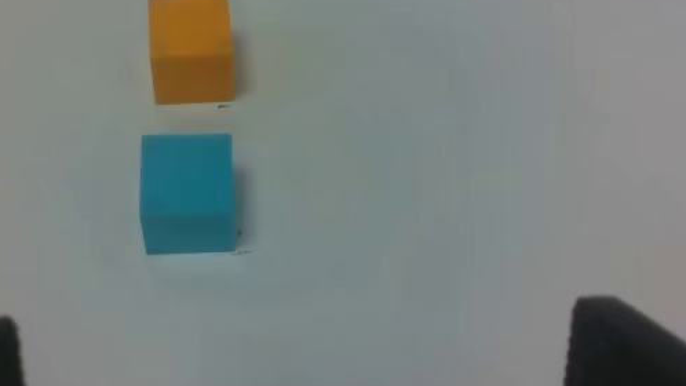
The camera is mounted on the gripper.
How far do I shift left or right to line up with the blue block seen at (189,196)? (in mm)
32 millimeters to the left
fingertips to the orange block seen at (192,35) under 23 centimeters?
nope
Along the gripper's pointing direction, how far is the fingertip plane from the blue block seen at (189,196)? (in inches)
8.8 inches
